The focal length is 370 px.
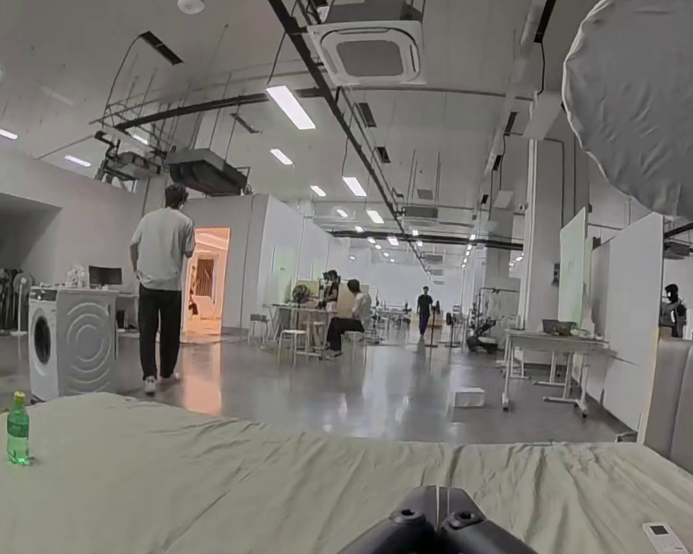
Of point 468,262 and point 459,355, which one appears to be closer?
point 459,355

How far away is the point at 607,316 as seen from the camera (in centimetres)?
295.4

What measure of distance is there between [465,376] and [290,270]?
15.681 feet

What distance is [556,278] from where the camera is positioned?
5.309 m

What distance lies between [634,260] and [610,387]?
119.5cm

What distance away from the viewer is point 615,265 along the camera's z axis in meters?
2.904

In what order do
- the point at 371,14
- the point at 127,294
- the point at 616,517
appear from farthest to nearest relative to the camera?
the point at 127,294
the point at 371,14
the point at 616,517

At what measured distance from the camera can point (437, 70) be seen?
568.3cm

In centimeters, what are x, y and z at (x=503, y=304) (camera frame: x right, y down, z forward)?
(307.4, 49.9, 680.4)

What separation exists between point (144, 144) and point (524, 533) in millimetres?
8534

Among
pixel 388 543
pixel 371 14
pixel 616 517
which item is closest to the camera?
pixel 388 543

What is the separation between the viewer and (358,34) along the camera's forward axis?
9.830 feet

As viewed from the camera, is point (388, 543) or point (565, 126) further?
point (565, 126)

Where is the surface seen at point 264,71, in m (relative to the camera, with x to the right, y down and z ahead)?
(-1.547, -3.489, 5.777)

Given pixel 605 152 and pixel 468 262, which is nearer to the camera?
pixel 605 152

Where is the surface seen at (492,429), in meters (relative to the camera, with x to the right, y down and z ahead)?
(1.089, 1.160, 2.496)

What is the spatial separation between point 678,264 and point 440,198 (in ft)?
20.343

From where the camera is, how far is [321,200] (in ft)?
28.241

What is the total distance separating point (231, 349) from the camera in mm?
5942

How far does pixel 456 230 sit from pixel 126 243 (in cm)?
706.1

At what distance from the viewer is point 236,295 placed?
7.553 m

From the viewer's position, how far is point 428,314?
7.008 m

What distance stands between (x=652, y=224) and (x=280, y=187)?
736.4 centimetres
